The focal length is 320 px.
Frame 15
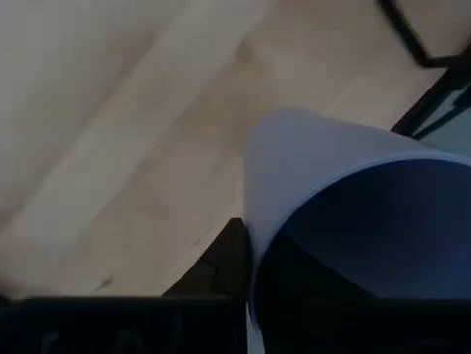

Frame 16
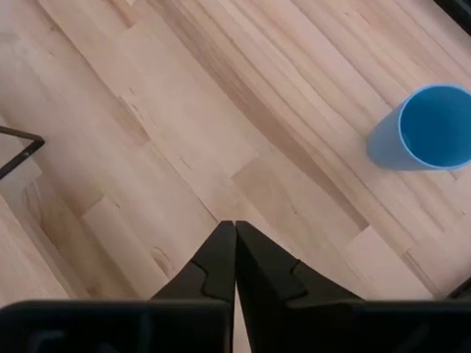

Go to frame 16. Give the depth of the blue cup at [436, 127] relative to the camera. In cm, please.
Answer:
36.8
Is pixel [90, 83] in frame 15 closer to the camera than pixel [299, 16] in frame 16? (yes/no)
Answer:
Yes.
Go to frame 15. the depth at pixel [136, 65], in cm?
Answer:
22.4
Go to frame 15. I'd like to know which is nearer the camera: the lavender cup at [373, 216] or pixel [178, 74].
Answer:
lavender cup at [373, 216]
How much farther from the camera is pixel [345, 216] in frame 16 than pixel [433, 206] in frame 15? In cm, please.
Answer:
28.0
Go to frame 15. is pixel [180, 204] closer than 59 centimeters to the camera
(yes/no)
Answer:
Yes.
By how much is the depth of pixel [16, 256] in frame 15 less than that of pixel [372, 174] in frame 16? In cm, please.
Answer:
16.0
